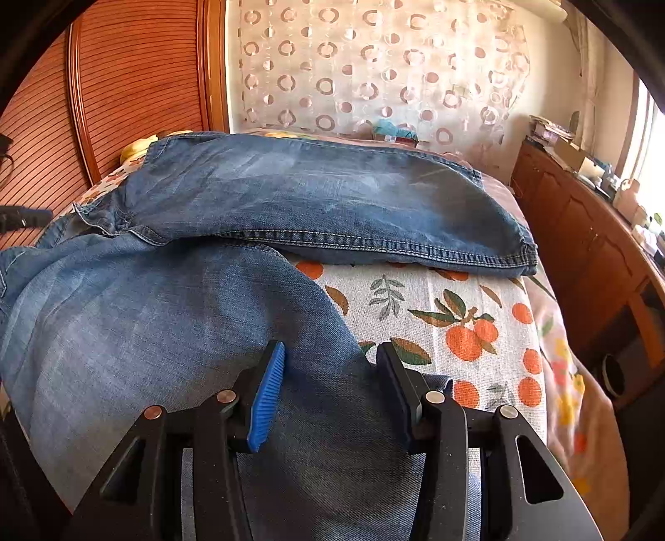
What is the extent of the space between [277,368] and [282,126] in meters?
2.141

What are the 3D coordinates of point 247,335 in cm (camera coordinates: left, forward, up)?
(4.0, 12.1, -2.5)

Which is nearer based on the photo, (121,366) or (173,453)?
(173,453)

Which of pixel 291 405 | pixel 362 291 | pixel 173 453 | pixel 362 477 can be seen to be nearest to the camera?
pixel 173 453

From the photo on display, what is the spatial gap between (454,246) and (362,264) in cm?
6.8

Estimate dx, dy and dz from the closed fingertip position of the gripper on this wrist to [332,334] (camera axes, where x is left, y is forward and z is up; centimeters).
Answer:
(0.0, -1.5, 1.4)

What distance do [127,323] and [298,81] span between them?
2.047 metres

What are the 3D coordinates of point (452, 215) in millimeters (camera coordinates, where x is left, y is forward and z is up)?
(-98, 186, 55)

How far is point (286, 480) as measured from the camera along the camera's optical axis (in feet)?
0.251

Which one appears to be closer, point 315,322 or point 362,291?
point 315,322

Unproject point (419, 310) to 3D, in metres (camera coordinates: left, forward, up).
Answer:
(-0.054, 0.147, -0.015)

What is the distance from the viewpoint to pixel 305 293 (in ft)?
0.420

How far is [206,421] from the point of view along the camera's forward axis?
0.061 meters

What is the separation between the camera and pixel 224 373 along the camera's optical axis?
0.108 meters

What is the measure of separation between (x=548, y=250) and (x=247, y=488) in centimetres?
164.6

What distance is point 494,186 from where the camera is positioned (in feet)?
3.146

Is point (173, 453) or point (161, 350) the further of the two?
point (161, 350)

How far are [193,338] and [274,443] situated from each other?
6.9cm

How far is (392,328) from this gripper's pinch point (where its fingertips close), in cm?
3.7

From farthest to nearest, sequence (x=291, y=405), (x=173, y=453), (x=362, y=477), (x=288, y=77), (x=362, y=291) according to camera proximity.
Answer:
1. (x=288, y=77)
2. (x=362, y=291)
3. (x=291, y=405)
4. (x=362, y=477)
5. (x=173, y=453)

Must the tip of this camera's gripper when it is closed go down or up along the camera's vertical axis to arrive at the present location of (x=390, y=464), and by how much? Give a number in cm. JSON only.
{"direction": "down", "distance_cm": 3.3}

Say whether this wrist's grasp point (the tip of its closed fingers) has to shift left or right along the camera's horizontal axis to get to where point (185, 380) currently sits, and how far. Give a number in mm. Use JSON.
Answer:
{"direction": "left", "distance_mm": 70}

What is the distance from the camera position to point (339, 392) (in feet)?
0.326

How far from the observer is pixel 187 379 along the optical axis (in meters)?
0.105

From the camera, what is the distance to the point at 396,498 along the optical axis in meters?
0.070

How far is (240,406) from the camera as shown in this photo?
0.234ft

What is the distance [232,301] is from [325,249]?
6.6cm
